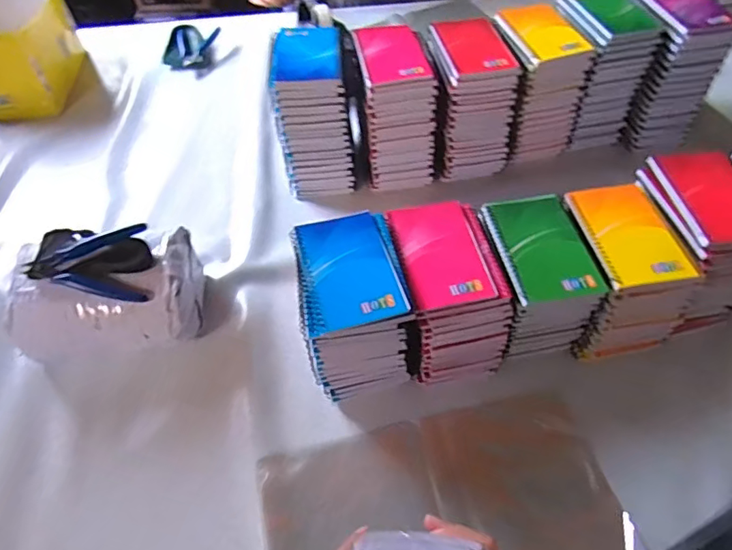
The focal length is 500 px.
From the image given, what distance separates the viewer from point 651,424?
0.515m

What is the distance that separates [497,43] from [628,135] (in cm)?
27.1

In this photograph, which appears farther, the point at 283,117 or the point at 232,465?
the point at 283,117

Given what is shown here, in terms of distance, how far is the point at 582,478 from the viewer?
0.482 meters

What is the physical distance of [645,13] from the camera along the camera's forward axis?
2.229ft

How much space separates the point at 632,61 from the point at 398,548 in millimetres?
688

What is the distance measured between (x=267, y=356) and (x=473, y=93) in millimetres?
421

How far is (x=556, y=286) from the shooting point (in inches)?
18.50

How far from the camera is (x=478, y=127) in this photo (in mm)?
685

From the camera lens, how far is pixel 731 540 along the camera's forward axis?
39.8 centimetres

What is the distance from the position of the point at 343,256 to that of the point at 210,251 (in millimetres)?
252

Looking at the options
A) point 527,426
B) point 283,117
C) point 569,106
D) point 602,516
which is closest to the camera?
point 602,516

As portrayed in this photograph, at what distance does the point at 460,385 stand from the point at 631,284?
0.660 feet

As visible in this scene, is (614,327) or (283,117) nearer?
(614,327)

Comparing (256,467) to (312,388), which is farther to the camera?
(312,388)

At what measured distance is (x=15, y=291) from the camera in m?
0.504

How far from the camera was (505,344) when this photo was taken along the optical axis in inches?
20.62

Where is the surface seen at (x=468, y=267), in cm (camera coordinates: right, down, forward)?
(10.0, -0.8, 48.5)

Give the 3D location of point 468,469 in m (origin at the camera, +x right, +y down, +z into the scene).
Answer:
(0.101, 0.192, 0.493)

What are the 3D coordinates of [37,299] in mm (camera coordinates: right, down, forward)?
(-335, 25, 509)

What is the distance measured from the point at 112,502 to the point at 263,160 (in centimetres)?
49.0

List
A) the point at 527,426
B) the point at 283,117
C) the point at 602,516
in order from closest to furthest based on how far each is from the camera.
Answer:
the point at 602,516 < the point at 527,426 < the point at 283,117

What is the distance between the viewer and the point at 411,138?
2.228ft
